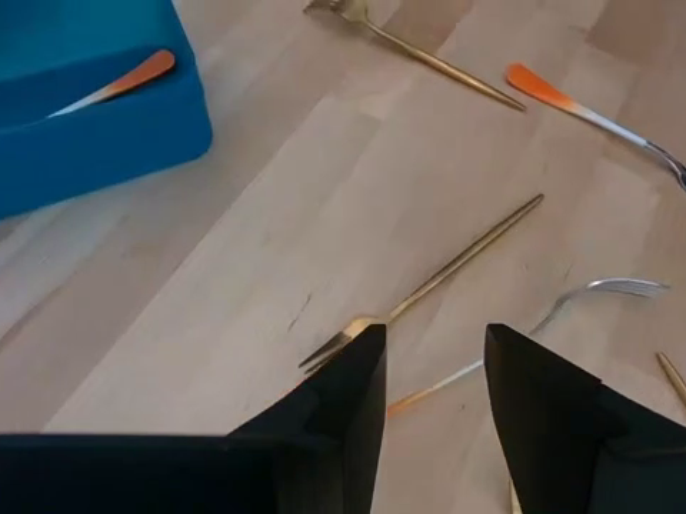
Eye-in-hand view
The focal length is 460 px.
Q1. Is the curved silver-headed utensil at [558, 309] sitting left or right of the fingertips?
Options: right | left
A1. right

Q2. Given the gripper's current pointing direction, how far ahead of the fingertips is the curved silver-headed utensil at [558, 309]?
Options: 0.451 m | 0.148 m | 0.258 m | 0.787 m
A2. 0.148 m

Q3. Measure how far the gold fork at [429, 286] is from the gripper's fingertips.
Options: 0.080 m | 0.160 m | 0.020 m | 0.040 m
A3. 0.160 m

